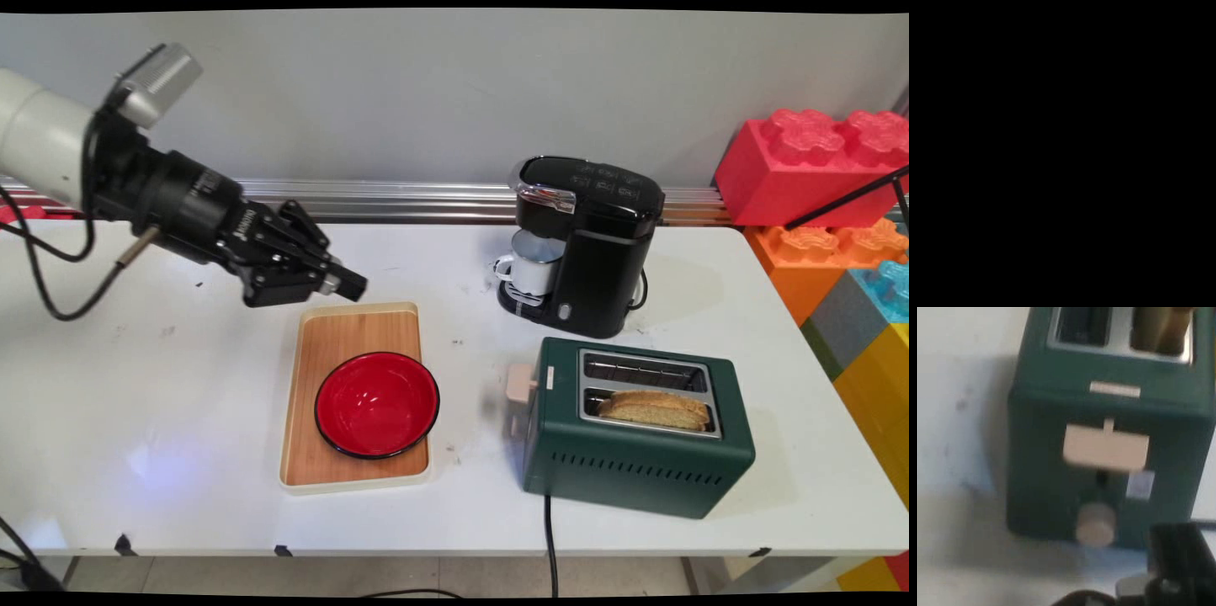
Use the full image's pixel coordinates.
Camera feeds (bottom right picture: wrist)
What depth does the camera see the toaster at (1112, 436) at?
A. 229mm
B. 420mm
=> B.
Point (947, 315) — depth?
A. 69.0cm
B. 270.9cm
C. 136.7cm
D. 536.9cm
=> A.
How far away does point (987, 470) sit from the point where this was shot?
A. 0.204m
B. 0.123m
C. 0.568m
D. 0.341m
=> C.
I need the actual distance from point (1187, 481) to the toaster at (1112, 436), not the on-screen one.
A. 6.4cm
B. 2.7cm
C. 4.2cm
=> A.
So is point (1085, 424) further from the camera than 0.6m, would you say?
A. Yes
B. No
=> B.
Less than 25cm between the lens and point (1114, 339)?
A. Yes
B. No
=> B.
